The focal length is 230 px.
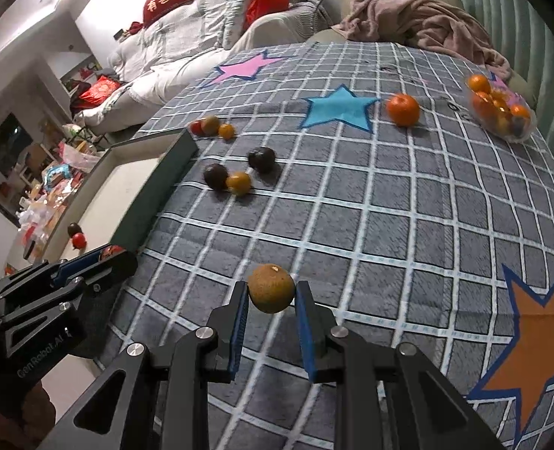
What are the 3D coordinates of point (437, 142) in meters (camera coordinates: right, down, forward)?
(0.171, -0.088, 0.190)

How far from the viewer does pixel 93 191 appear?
12.11 inches

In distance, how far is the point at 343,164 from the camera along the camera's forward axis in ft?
0.67

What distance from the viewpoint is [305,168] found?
21.1 cm

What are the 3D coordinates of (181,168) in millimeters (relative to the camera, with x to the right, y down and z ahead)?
(-115, -70, 259)

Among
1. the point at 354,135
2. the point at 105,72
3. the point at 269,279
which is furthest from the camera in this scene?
the point at 105,72

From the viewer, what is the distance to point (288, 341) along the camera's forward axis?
0.437 ft

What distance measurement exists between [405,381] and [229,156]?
254 millimetres

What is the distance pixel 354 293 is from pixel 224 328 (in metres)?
0.09

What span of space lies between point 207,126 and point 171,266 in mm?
193

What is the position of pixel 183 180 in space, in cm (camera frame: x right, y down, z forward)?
(-10.7, -5.2, 24.8)

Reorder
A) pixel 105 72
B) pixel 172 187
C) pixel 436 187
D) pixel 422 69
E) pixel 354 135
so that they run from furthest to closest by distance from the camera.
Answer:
1. pixel 105 72
2. pixel 422 69
3. pixel 172 187
4. pixel 354 135
5. pixel 436 187

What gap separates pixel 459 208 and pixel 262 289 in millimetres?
171

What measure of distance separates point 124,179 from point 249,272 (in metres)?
0.27

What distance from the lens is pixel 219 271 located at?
0.17 meters

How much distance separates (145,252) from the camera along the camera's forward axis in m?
0.20

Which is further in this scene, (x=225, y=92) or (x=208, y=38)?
(x=208, y=38)

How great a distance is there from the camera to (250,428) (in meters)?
0.10

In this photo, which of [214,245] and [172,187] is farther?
[172,187]

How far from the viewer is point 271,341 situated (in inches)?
5.32

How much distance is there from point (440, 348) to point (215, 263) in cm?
17.6

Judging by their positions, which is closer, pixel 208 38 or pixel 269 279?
pixel 269 279

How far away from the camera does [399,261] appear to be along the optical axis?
14.2cm
